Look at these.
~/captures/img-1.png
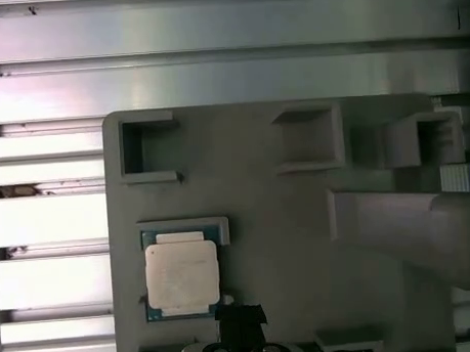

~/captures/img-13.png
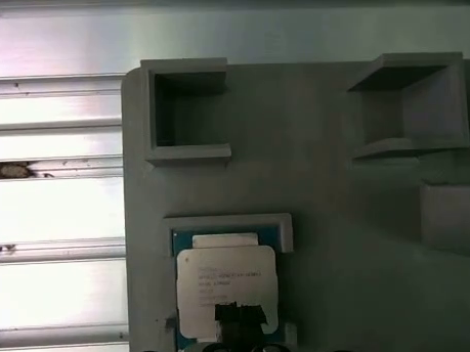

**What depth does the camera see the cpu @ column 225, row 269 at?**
about 0.175 m

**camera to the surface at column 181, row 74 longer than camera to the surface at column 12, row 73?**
no

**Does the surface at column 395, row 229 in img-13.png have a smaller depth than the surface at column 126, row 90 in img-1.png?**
yes

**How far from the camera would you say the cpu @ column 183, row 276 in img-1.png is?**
about 0.240 m

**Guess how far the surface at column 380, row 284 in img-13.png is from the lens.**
about 0.196 m

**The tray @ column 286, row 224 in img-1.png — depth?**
about 0.261 m

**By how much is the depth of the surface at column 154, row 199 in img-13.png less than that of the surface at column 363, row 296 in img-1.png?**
0.078 m

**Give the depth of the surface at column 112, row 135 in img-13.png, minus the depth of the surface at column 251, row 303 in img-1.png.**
-0.065 m

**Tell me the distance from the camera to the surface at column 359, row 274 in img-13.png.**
about 0.195 m

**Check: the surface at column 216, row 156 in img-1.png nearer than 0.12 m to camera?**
no

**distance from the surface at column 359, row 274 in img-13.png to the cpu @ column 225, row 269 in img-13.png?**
about 0.067 m

